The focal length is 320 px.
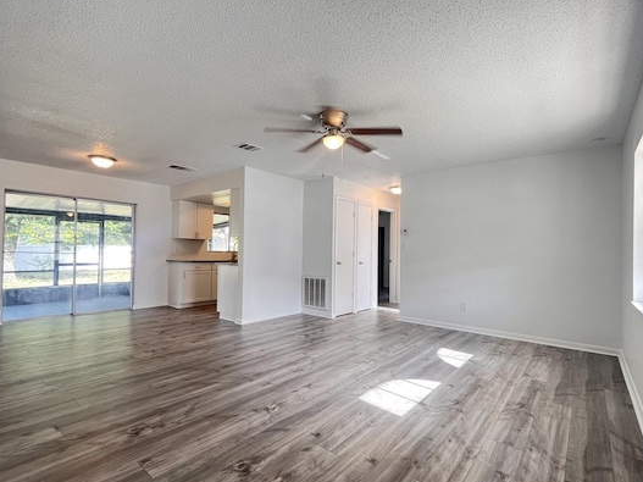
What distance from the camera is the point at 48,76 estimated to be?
2.50 metres

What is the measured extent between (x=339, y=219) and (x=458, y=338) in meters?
2.82

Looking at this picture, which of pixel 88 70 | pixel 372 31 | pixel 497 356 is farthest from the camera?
pixel 497 356

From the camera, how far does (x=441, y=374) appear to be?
3094 millimetres

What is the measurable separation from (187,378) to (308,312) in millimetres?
3291

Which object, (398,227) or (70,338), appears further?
(398,227)

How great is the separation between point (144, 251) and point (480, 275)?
630 centimetres

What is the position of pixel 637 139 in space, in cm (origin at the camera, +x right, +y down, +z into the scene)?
(267, -85, 268)

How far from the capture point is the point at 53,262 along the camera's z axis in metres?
5.64

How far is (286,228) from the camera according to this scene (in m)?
5.95

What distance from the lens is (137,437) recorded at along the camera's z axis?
2.02 metres

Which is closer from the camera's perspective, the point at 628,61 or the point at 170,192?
the point at 628,61

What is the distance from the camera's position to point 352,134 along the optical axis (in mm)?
3252

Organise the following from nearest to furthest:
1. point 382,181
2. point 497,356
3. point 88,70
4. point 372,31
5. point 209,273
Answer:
1. point 372,31
2. point 88,70
3. point 497,356
4. point 382,181
5. point 209,273

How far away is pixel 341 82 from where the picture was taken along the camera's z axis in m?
2.52

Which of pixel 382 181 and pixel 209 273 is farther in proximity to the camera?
pixel 209 273

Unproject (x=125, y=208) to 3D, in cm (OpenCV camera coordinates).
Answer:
(-397, -66, 643)

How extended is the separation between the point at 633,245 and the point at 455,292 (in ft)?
7.59

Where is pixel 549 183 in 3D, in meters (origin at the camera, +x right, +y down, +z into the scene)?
(3.03, -0.76, 4.22)

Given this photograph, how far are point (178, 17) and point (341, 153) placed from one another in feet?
8.89

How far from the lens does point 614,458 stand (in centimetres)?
184

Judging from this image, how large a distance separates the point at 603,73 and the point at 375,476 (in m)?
3.13

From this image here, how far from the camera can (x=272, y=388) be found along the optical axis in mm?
2753
